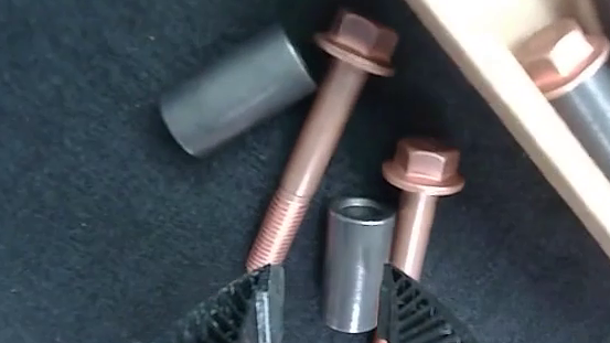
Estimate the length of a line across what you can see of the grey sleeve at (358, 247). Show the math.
Real size ~ 4.3 cm
Opposite edges: (352, 333), (363, 197)
Apparent size = sqrt((363 - 352)**2 + (333 - 197)**2) = 136 px
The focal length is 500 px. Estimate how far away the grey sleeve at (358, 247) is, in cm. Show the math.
Distance from the camera = focal length * real size / apparent size = 500 * 4.3 / 136 = 15.8 cm
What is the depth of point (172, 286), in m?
0.16
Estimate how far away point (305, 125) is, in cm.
14.1
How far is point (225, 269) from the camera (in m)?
0.16
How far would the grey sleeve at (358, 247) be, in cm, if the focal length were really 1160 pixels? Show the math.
Distance from the camera = focal length * real size / apparent size = 1160 * 4.3 / 136 = 36.7 cm
